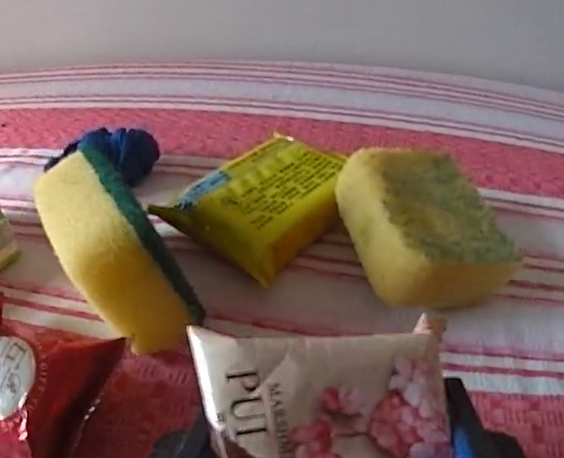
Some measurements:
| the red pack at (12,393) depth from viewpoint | 0.120 metres. |
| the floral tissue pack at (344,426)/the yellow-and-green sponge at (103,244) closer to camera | The floral tissue pack. |
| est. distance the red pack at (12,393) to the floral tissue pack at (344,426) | 0.092 metres. |
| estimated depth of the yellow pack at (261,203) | 0.190 metres. |
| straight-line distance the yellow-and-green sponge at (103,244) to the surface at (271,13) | 0.261 metres. |
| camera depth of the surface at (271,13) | 0.338 metres. |
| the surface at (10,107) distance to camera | 0.318 metres. |
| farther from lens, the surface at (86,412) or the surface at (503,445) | The surface at (86,412). |
